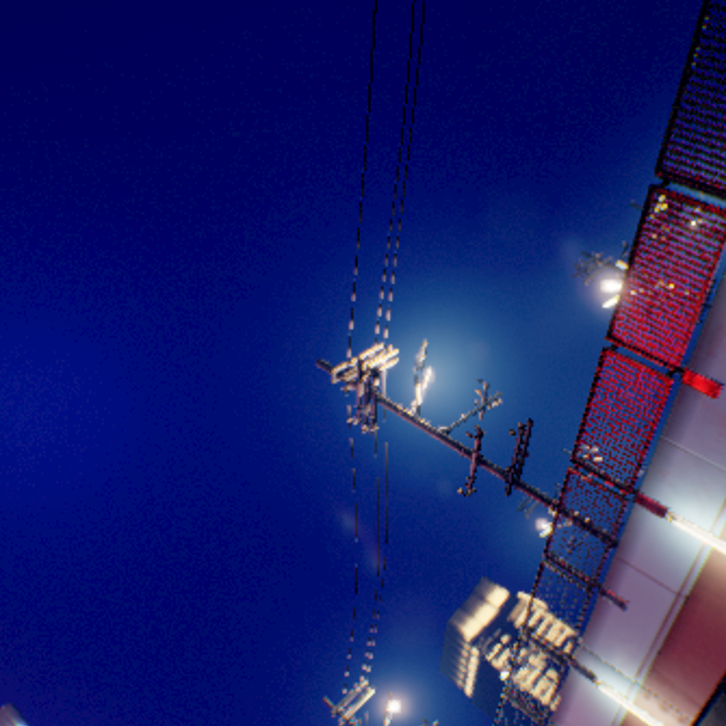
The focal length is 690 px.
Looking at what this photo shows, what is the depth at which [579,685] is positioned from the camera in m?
13.9

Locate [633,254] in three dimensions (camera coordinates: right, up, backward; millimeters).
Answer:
(3800, 1461, -9343)

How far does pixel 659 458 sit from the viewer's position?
10343mm

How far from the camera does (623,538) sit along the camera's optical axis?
11483 millimetres

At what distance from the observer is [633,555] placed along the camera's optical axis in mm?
11446

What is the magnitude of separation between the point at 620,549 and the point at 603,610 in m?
1.70

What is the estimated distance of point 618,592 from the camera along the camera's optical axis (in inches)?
474

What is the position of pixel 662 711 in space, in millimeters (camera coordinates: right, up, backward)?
(5938, -6936, -12413)

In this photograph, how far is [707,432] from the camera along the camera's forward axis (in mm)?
9575

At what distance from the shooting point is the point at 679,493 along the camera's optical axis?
33.8 ft

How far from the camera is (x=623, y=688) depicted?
42.4 ft

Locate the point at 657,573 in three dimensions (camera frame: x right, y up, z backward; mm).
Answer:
(5180, -3701, -11203)

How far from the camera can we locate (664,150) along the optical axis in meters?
8.55
